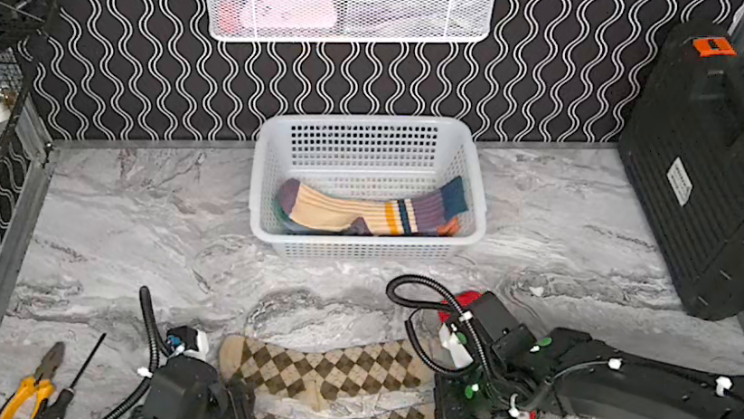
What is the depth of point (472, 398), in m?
0.782
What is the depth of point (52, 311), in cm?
101.8
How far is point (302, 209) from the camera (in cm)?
109.6
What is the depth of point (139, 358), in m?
0.968
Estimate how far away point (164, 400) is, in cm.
67.2
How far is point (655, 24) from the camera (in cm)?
107.3
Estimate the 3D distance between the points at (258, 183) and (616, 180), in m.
0.632
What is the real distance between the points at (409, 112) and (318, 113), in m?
0.163
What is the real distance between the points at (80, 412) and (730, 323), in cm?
94.6
